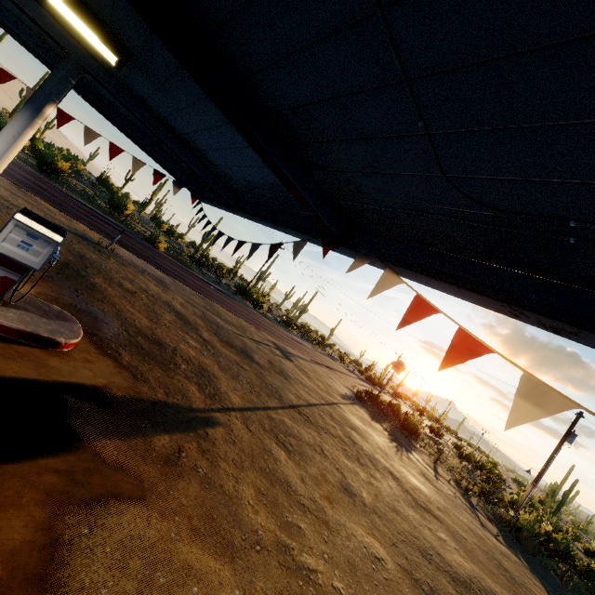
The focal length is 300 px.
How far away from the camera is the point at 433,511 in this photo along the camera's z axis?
35.8 feet

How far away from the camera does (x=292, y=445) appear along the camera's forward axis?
816 centimetres

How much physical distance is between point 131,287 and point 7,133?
268 inches

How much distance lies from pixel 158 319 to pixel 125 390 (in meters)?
4.74

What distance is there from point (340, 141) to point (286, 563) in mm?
5573

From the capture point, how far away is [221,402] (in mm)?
7730

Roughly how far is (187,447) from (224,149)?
16.2 feet

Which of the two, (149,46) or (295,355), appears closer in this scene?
(149,46)

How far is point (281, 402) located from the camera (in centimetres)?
1086

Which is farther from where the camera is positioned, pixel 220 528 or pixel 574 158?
pixel 220 528

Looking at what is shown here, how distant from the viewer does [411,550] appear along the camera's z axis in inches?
285

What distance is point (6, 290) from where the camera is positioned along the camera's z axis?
15.9 ft

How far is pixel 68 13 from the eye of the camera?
3.13 m

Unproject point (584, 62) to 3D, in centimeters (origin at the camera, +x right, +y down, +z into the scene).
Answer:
(101, -83, 105)

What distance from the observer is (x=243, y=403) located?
8578 millimetres

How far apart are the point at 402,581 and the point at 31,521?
21.6 feet

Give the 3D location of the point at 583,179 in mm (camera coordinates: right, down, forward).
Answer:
(1344, -553, 1398)

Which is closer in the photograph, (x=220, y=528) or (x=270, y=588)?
(x=270, y=588)

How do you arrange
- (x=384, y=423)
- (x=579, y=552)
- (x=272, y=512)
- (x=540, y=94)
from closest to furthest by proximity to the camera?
(x=540, y=94), (x=272, y=512), (x=384, y=423), (x=579, y=552)

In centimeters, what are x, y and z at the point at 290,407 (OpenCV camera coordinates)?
(-26, 406, 1098)

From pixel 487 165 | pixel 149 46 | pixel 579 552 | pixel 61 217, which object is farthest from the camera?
pixel 579 552

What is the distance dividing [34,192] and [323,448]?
15863 mm

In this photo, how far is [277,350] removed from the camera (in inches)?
752
